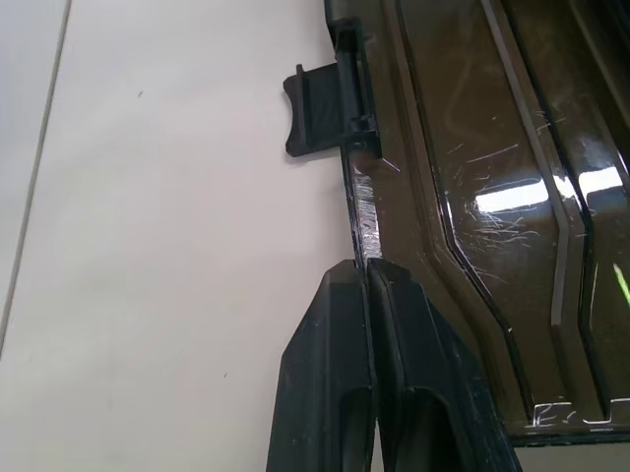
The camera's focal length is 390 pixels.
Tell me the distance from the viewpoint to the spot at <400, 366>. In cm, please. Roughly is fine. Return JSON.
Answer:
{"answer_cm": 6}
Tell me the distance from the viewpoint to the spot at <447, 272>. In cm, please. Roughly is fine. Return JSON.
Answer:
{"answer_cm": 10}
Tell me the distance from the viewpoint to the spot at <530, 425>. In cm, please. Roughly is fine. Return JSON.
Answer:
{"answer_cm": 8}
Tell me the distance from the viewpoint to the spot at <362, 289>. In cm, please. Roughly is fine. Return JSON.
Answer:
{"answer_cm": 8}
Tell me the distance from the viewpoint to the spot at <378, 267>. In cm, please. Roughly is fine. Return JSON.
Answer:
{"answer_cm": 9}
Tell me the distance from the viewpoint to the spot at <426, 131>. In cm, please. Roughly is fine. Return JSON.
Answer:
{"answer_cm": 11}
